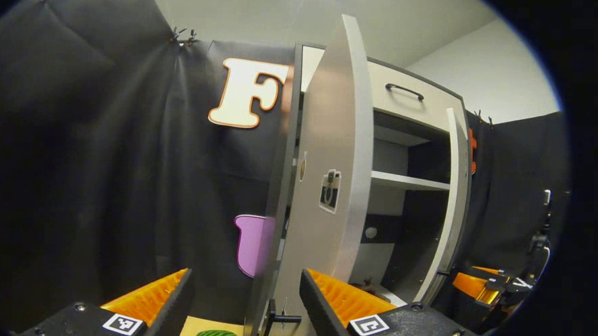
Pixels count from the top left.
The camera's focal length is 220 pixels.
what is distance of the surface at (214, 39) to the camera
Round it. Tell me briefly. 80 cm or so.
what's the real distance the surface at (293, 29) to the surface at (405, 163)
Round it. Tell me briefly. That's roughly 148 cm.
hey which is further back, the surface at (405, 163) or the surface at (337, 90)
Tell me briefly. The surface at (405, 163), it's more distant.
Tell me how much more distant the surface at (293, 29) is than the surface at (413, 225). Round it. Tell me briefly. Around 76 cm, I think.
Depth reading at the surface at (391, 224)? Round it. Tell me briefly. It's about 76 cm away.
Determine whether the surface at (392, 123) is positioned at a distance of less than 110 cm from the camera. (Y/N) Y
